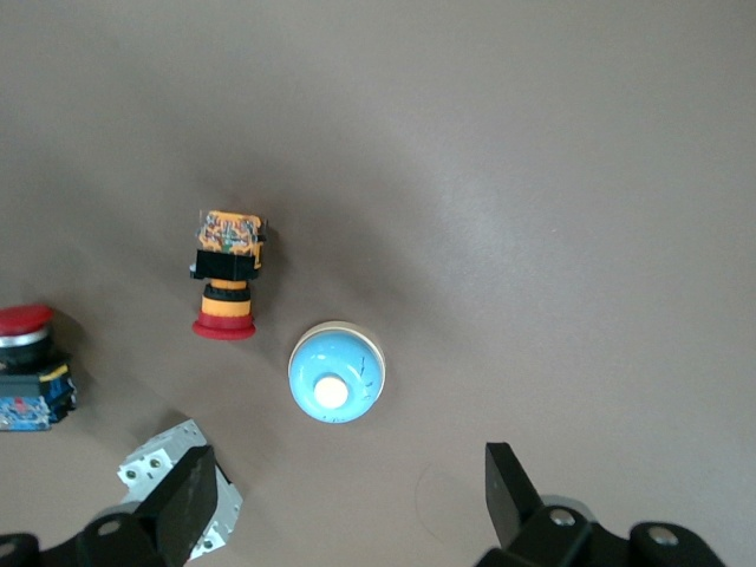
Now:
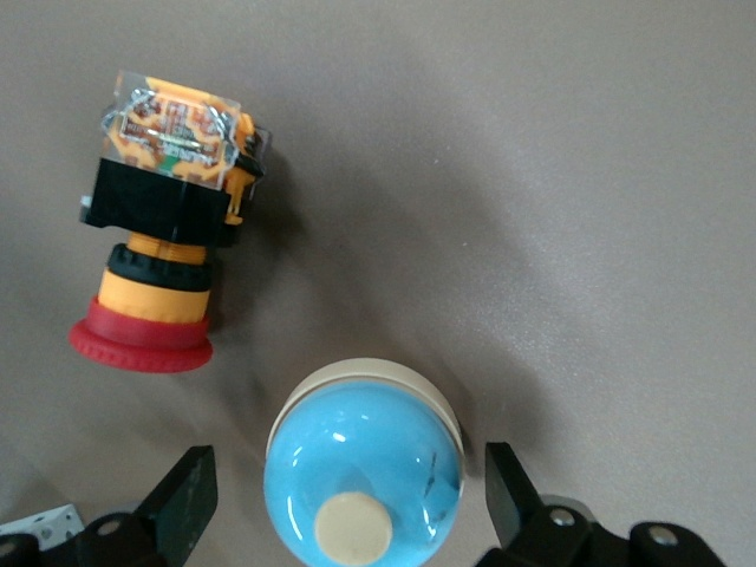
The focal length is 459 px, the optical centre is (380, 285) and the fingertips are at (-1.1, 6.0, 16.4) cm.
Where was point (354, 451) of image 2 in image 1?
[328, 361]
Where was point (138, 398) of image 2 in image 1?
[224, 353]
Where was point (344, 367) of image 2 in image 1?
[320, 327]
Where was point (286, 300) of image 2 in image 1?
[287, 299]
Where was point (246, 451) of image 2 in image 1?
[277, 377]
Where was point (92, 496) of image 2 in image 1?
[203, 412]
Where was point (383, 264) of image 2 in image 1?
[331, 275]
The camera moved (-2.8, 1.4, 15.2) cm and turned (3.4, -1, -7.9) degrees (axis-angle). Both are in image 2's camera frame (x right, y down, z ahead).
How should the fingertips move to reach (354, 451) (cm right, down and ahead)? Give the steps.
In image 1: (328, 361)
Lens distortion: small
Corrected for the turn = (328, 361) rotated by (-3.4, 1, 7.9) degrees = (324, 382)
Shift in y = 382 - 451 = -69 px
Pixels from centre = 382 - 285 = 97 px
Depth = (focal length · move down - pixels from centre · move ahead) / shift = (459 · 1.4 - 97 · 15.2) / (-69) = (642.6 - 1474.4) / (-69) = -831.8 / (-69) = 12.1 cm
Right of the camera = (x - centre x) · depth / focal length = (354 - 380) · 12.1 / 459 = -0.7 cm
Down from the camera = (y - centre y) · depth / focal length = (451 - 285) · 12.1 / 459 = 4.4 cm
Offset = (right, down, depth) - fingertips = (-0.7, 4.4, 12.1) - (-1.1, 6.0, 16.4) = (0.4, -1.6, -4.3) cm
Is that point where the fingertips would close? no
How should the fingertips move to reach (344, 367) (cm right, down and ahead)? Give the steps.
In image 1: (320, 327)
Lens distortion: small, but the point shifts too little to triangulate reliably
Estimated depth ≈ 14.5 cm
Right of the camera = (x - centre x) · depth / focal length = (344 - 380) · 14.5 / 459 = -1.1 cm
Down from the camera = (y - centre y) · depth / focal length = (367 - 285) · 14.5 / 459 = 2.6 cm
Offset = (right, down, depth) - fingertips = (-1.1, 2.6, 14.5) - (-1.1, 6.0, 16.4) = (0.0, -3.4, -1.9) cm
Is that point where the fingertips would close? no
